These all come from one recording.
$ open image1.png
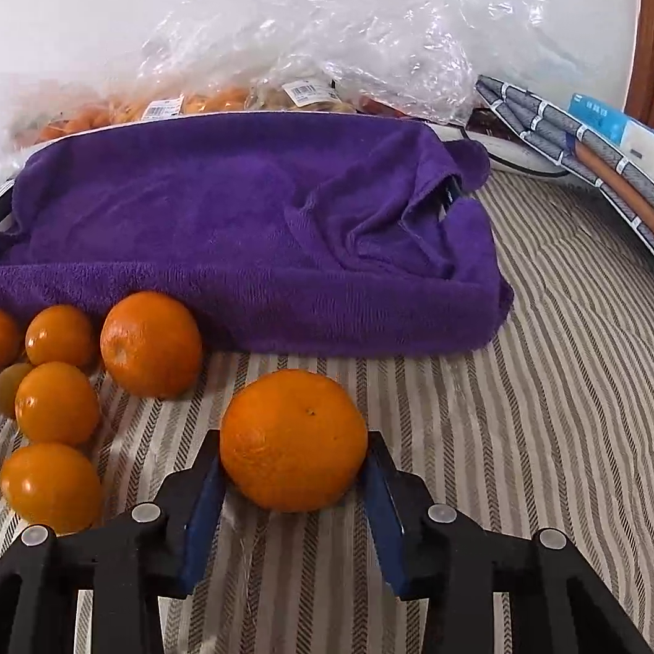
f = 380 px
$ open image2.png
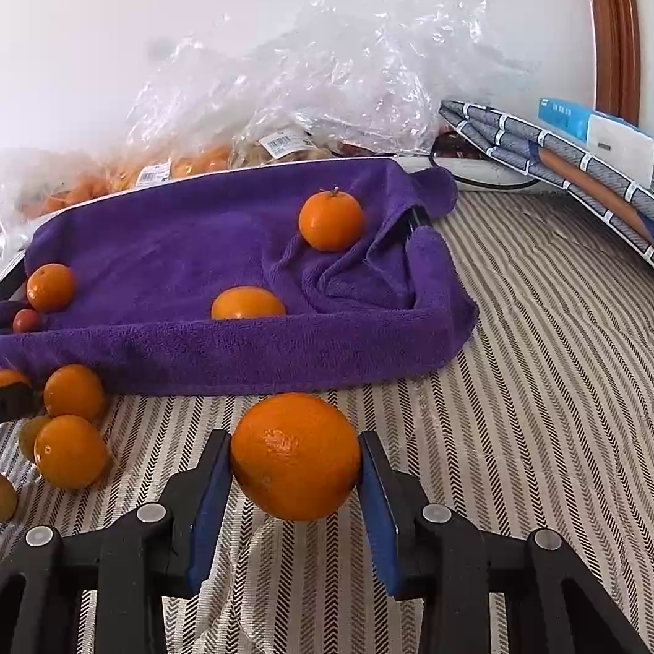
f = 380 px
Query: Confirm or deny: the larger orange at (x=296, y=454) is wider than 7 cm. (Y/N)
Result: N
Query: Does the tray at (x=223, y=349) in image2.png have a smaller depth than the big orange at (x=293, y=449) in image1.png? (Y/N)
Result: N
